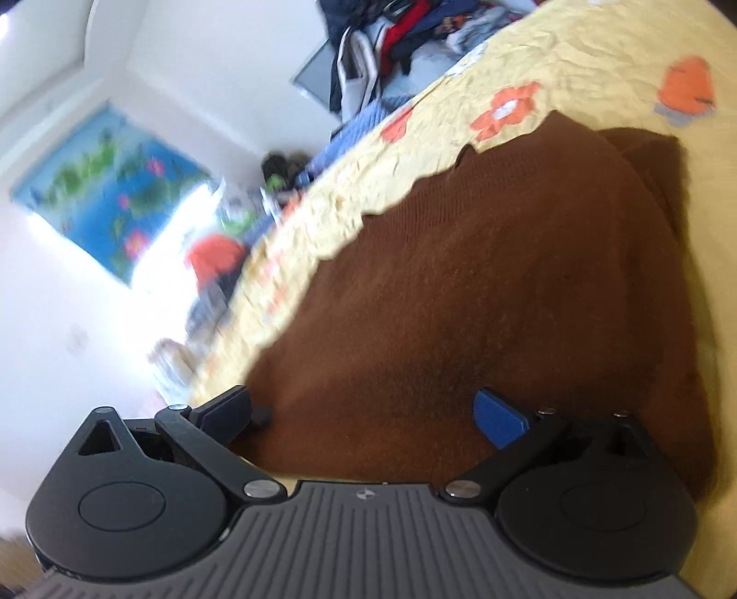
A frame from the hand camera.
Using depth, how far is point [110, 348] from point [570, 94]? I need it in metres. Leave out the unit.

2.44

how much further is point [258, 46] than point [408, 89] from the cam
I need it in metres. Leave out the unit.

0.39

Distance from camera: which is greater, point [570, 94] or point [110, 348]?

point [110, 348]

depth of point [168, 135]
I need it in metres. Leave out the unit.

2.35

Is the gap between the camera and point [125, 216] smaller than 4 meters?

yep

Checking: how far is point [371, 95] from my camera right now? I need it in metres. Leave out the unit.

1.67

